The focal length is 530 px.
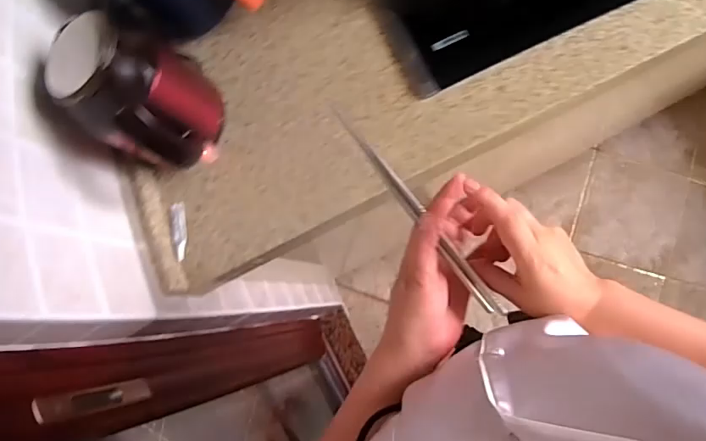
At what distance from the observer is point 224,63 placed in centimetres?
74.4

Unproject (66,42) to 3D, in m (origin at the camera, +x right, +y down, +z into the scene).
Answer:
(-0.349, -0.191, 0.524)

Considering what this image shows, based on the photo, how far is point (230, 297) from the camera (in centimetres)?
86.8

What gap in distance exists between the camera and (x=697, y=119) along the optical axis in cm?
134.4

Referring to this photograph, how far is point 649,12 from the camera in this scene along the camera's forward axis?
59.1cm

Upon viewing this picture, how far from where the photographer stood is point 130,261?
2.083 ft

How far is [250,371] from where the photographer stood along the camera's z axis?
1037mm

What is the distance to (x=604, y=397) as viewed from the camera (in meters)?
0.25

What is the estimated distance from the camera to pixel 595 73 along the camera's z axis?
0.61 m

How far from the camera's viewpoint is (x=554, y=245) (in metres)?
0.39
